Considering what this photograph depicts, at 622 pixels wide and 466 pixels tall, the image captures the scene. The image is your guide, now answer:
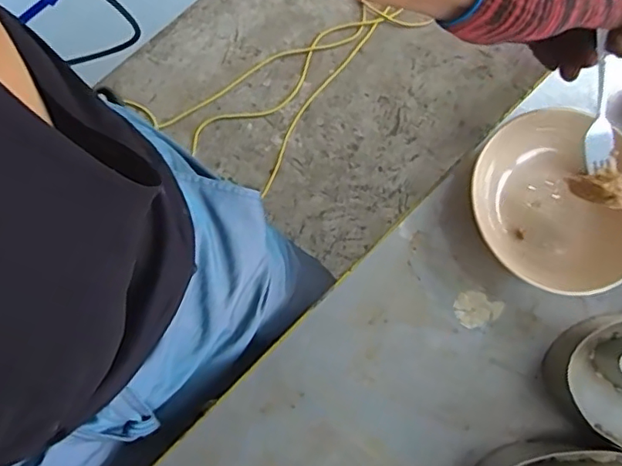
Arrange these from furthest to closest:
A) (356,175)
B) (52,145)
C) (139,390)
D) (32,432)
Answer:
(356,175) → (139,390) → (32,432) → (52,145)

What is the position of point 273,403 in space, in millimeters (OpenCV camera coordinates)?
(-35, 158, 544)

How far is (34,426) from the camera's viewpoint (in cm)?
37.5

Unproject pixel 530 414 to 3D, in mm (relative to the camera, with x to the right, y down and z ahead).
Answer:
(204, 168, 544)

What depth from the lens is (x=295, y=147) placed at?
1354mm

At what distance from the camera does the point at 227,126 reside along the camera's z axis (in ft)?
4.471

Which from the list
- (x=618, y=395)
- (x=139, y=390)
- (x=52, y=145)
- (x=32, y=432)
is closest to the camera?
(x=52, y=145)

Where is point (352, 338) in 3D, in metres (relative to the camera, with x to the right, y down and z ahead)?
(0.039, 0.099, 0.551)

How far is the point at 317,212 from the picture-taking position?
1334mm

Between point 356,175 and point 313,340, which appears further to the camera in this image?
point 356,175

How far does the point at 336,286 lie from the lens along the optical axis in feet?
1.841

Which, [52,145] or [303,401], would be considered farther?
[303,401]

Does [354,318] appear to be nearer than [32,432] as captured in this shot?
No

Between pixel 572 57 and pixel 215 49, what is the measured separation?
1051mm

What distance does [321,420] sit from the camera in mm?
541

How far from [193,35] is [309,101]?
0.326 m

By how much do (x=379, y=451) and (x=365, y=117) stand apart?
0.950 metres

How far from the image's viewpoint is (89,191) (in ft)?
0.892

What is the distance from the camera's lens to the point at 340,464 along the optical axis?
536 mm

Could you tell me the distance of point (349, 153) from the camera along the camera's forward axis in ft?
4.421

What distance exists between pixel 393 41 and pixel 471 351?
1.034 meters

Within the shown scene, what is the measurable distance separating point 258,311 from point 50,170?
325 millimetres

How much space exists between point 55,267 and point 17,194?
52 mm
